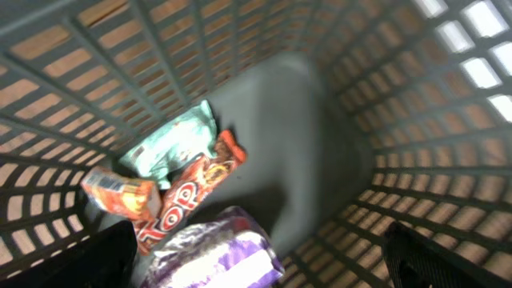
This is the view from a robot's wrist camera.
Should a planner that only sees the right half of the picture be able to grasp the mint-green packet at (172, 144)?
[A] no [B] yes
[A] no
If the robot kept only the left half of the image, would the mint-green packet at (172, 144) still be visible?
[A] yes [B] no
[A] yes
